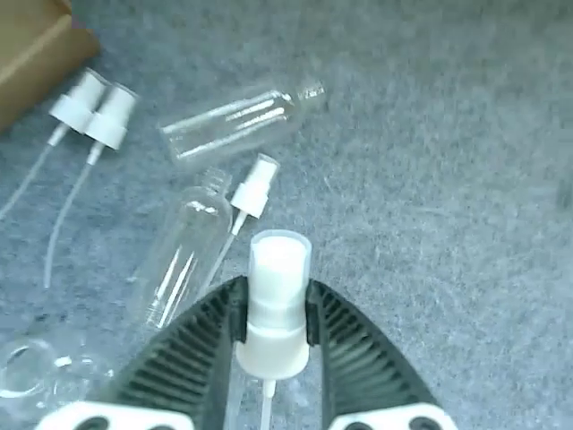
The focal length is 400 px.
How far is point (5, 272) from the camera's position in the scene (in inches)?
11.22

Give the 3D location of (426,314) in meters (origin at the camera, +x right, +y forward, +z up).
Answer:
(0.092, 0.287, -0.071)

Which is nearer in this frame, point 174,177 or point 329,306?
point 329,306

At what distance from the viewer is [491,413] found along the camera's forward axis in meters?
0.29

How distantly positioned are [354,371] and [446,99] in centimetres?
24.9

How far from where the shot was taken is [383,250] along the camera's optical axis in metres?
0.29

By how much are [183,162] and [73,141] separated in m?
0.08

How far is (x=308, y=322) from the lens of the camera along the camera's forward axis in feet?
0.40

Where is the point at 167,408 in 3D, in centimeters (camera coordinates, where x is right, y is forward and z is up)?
(-2.4, 7.5, -3.6)

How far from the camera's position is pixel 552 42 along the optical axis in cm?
28.9

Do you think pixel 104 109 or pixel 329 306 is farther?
pixel 104 109

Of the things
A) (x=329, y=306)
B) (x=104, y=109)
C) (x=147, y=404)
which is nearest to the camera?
(x=147, y=404)

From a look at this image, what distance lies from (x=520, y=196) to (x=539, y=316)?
87 mm

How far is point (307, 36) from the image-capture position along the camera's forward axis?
28.8cm

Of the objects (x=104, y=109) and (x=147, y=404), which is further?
(x=104, y=109)

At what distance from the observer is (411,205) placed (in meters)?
0.29

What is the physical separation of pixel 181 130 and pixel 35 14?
0.13 meters

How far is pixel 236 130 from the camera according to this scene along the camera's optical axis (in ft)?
0.94

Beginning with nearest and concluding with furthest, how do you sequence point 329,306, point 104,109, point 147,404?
point 147,404, point 329,306, point 104,109

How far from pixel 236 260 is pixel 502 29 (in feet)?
0.82

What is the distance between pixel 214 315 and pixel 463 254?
0.23 m

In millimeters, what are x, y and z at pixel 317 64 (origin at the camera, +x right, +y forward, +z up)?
(14, 288, 107)

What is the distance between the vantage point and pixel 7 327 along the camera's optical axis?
11.18 inches
